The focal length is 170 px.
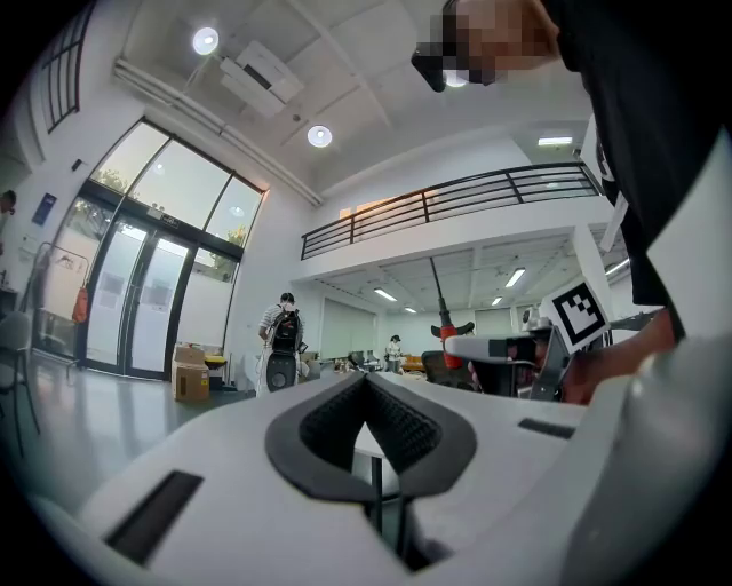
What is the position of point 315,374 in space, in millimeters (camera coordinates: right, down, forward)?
(-1151, 1974, 3753)

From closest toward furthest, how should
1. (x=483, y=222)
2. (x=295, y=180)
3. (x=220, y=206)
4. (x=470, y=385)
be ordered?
1. (x=470, y=385)
2. (x=483, y=222)
3. (x=220, y=206)
4. (x=295, y=180)

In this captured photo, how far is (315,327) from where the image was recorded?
4352mm

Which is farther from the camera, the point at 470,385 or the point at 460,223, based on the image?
the point at 460,223

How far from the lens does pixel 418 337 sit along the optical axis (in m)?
6.376

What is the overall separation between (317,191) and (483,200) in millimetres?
3947

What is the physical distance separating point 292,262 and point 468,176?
158.03 inches

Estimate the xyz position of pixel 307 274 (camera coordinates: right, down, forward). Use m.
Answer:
(-1.223, -0.365, 3.597)

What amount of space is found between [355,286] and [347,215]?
198.0cm

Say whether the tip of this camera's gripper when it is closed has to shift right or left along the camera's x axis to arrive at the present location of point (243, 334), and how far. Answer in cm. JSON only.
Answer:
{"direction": "left", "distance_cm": 230.3}

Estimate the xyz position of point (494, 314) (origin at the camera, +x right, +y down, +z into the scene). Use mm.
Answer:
(4857, 862, 5514)

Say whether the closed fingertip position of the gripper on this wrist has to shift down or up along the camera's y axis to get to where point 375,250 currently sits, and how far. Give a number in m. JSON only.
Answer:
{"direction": "up", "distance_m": 0.729}

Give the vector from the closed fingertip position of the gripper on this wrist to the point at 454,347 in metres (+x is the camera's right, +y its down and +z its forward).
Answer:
(0.103, 0.016, 0.082)

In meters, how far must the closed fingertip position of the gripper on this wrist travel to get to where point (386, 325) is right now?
7.163

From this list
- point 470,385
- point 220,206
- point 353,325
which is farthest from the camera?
point 353,325

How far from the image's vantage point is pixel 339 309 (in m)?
5.332

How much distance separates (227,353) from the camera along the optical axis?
258.9 cm

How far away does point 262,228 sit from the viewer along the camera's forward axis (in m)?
3.318

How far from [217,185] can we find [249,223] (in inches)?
42.56

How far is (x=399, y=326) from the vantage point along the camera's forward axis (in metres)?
6.790

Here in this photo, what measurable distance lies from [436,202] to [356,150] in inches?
107.18

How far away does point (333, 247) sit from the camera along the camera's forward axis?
11.995 feet

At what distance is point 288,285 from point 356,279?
1.627m

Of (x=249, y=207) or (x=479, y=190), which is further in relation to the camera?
(x=249, y=207)

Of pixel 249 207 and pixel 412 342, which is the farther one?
pixel 412 342

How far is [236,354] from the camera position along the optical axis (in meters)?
2.669

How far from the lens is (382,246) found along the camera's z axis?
107.78 inches
